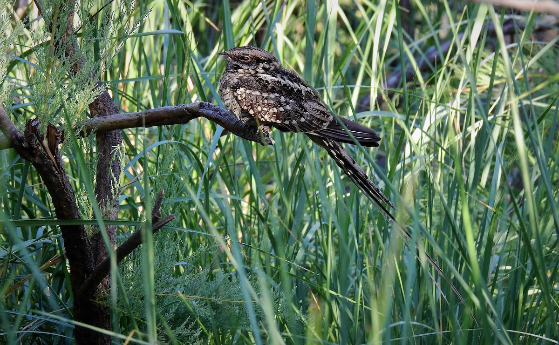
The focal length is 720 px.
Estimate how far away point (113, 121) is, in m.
0.552
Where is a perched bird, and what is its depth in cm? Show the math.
Pixel: (293, 111)
Edge pixels: (221, 54), (395, 208)
Size in the image = sqrt((395 - 221)^2 + (208 - 54)^2) = 232 px
True size: about 22.0 cm
Distance = focal length * true size / size in the image = 720 * 22.0 / 232 = 68.3 cm
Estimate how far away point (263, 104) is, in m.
0.673
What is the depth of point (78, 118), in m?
0.527
